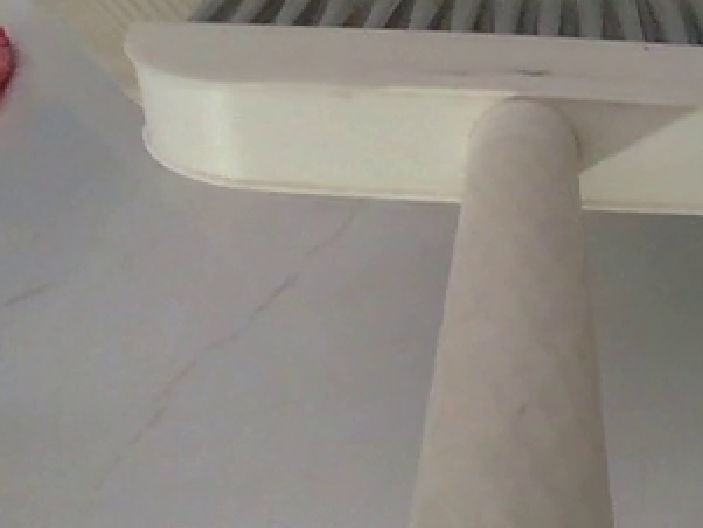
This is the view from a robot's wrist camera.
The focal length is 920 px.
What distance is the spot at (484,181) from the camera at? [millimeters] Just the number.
142
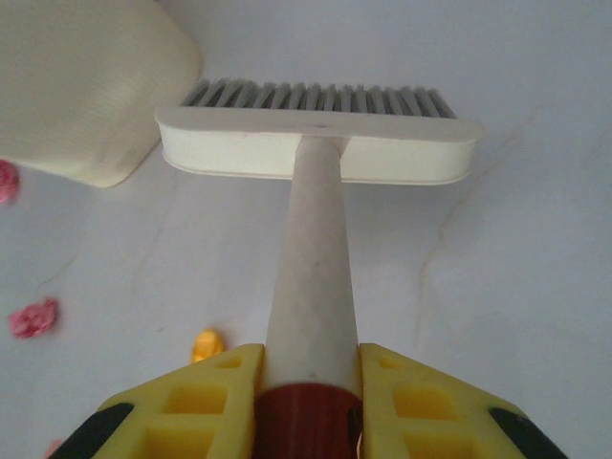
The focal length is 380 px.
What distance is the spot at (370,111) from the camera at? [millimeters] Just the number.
193
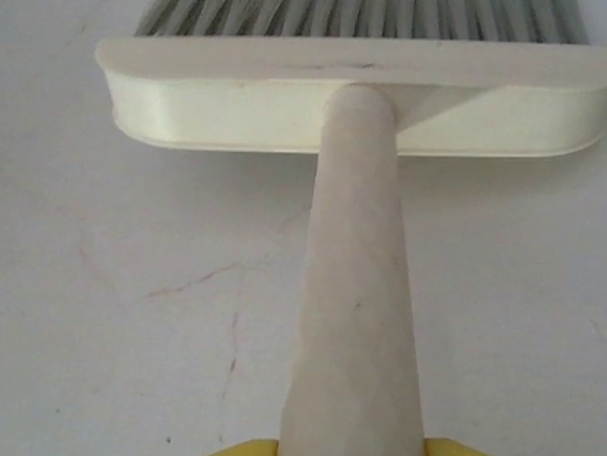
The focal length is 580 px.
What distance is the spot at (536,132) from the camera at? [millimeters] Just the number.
160
